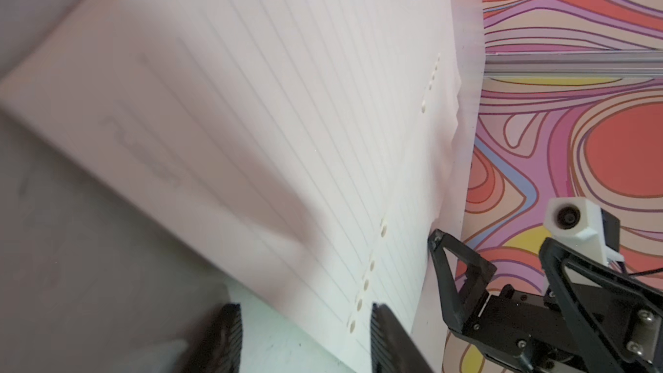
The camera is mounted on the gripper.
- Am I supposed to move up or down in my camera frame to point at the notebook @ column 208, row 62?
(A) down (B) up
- B
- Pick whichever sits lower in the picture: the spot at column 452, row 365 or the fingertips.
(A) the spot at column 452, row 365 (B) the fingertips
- A
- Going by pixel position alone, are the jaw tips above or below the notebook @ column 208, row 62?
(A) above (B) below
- B
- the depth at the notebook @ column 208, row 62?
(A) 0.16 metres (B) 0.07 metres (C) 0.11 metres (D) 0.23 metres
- B
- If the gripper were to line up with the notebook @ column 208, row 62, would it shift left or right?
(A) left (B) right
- A
